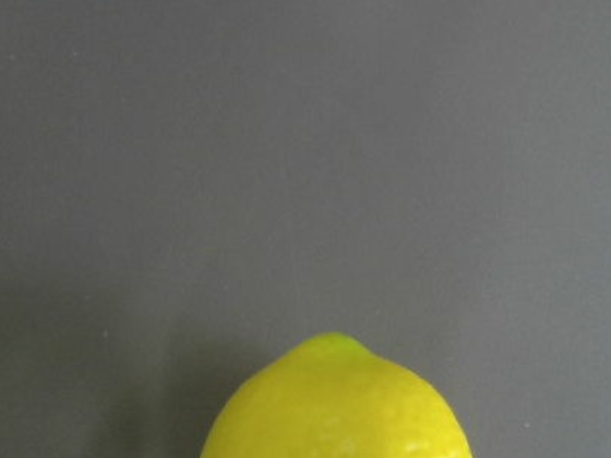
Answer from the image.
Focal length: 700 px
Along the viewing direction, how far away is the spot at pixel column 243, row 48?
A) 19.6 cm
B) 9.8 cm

A) 19.6 cm

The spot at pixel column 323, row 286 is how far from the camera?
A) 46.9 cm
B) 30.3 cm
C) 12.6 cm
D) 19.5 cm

D) 19.5 cm

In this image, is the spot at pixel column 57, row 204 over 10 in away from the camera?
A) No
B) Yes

A) No

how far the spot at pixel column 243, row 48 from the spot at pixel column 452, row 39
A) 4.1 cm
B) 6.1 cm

B) 6.1 cm

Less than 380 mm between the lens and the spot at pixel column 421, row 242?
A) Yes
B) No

A) Yes

